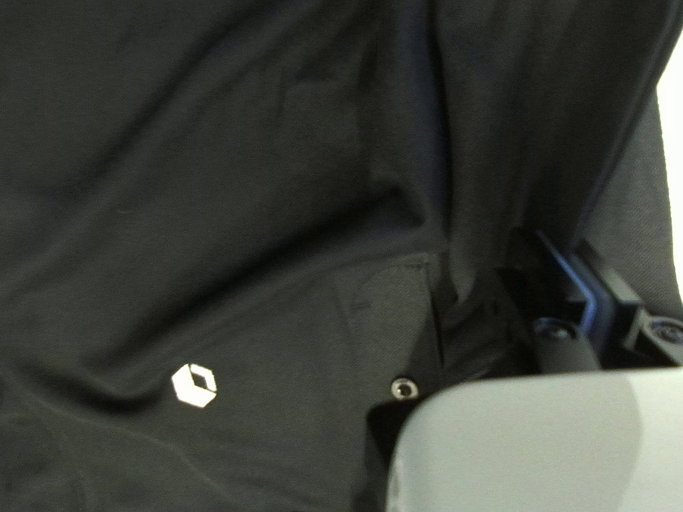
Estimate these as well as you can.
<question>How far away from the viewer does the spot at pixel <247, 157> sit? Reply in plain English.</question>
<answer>In camera coordinates, the spot at pixel <247, 157> has a depth of 0.187 m.</answer>
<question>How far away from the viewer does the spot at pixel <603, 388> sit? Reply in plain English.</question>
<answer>In camera coordinates, the spot at pixel <603, 388> has a depth of 0.076 m.</answer>
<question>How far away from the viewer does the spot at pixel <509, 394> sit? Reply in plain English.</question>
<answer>In camera coordinates, the spot at pixel <509, 394> has a depth of 0.075 m.</answer>
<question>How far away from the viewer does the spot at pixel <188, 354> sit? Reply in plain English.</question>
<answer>In camera coordinates, the spot at pixel <188, 354> has a depth of 0.226 m.</answer>
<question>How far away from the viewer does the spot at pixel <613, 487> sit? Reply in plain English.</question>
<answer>In camera coordinates, the spot at pixel <613, 487> has a depth of 0.062 m.</answer>
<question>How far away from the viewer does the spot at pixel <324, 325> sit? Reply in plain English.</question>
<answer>In camera coordinates, the spot at pixel <324, 325> has a depth of 0.210 m.</answer>
